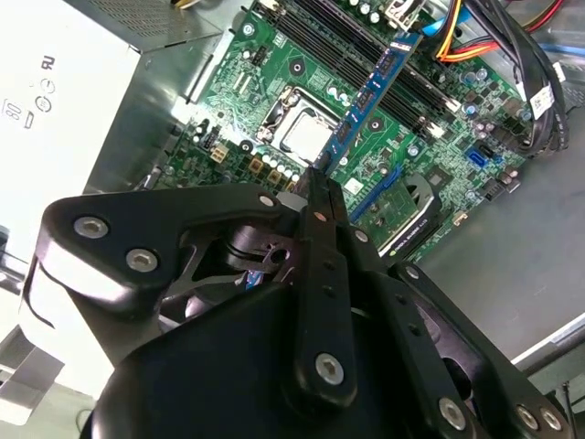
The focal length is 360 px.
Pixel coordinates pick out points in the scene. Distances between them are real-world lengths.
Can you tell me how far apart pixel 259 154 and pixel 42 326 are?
23.4 cm

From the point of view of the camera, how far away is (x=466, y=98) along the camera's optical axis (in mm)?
269

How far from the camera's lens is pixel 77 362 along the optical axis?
0.248 feet

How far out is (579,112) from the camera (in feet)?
0.910

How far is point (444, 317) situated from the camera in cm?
10.6

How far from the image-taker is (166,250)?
0.077m

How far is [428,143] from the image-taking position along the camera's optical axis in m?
0.272

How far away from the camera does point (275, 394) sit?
0.062 metres

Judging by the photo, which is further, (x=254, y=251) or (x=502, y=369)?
(x=254, y=251)

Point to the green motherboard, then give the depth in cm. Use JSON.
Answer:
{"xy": [274, 54], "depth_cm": 26.3}

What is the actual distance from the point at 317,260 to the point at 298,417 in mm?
40

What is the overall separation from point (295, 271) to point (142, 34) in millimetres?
126

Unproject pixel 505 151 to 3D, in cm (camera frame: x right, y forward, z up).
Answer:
(17.3, 28.9, 5.2)

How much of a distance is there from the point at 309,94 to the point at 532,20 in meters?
0.143

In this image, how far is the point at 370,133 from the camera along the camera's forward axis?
289 millimetres

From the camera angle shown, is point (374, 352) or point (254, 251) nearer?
point (374, 352)

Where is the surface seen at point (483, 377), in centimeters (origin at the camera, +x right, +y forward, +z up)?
(4.9, 9.2, -4.1)

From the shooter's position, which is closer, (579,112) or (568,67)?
(568,67)
